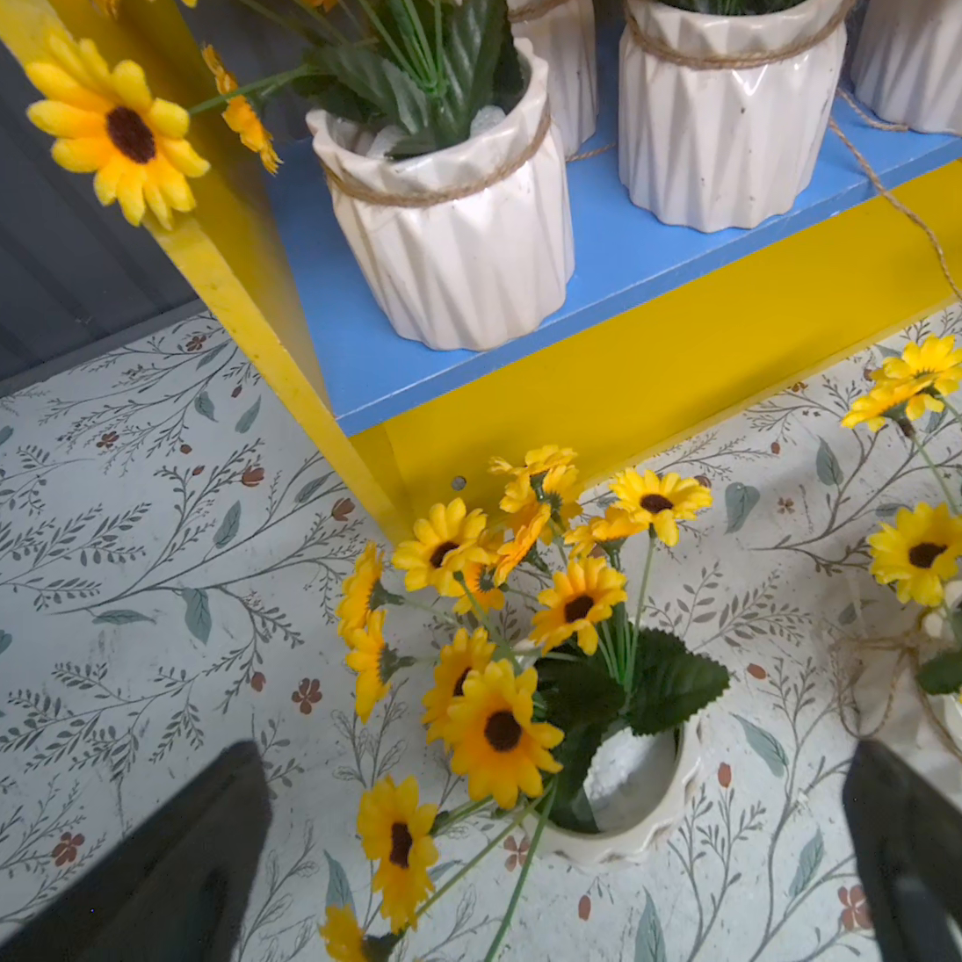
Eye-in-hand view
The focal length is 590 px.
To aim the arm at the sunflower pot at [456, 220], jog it 1.2 in to the left and 2.3 in up.
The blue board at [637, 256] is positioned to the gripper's right.
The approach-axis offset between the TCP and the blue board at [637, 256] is 8.1 in.
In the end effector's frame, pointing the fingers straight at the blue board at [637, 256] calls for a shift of 1.5 in to the right and 1.4 in up.
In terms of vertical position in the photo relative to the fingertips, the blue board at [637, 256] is further up.
